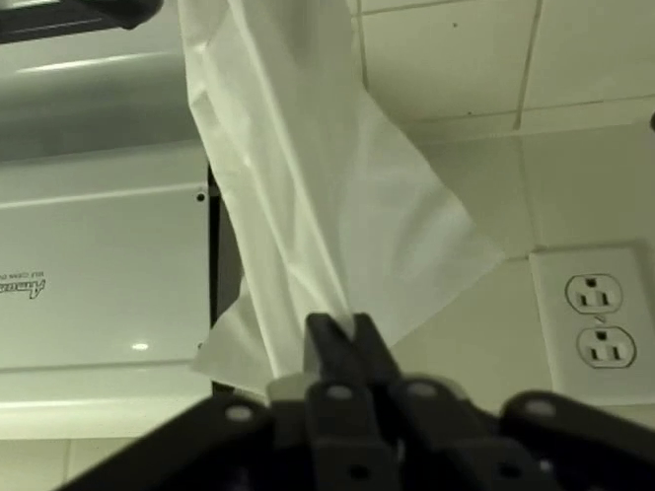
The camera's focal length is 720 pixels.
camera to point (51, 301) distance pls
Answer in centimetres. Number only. 41.7
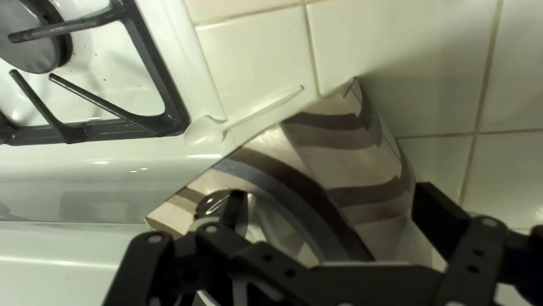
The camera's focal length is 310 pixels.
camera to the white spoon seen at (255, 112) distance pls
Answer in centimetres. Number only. 26.0
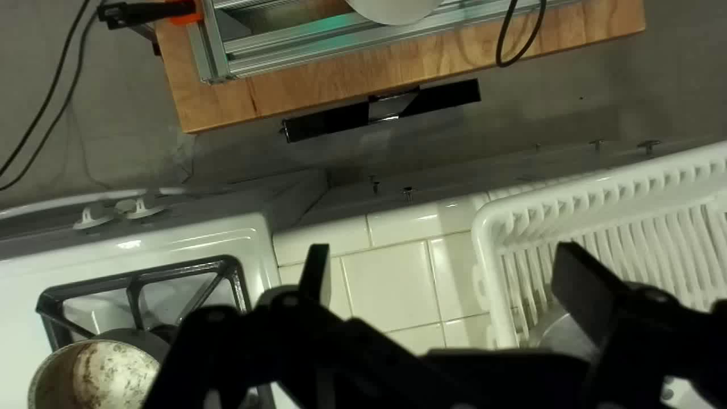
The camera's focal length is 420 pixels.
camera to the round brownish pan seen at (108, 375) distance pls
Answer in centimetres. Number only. 52.3
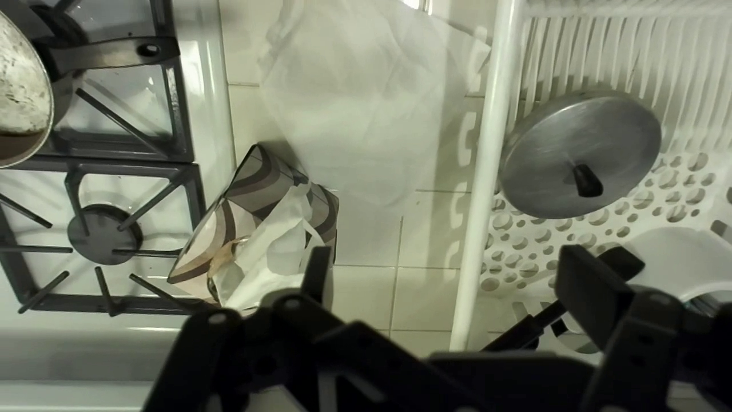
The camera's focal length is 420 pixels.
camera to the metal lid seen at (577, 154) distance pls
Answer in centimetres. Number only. 41.2
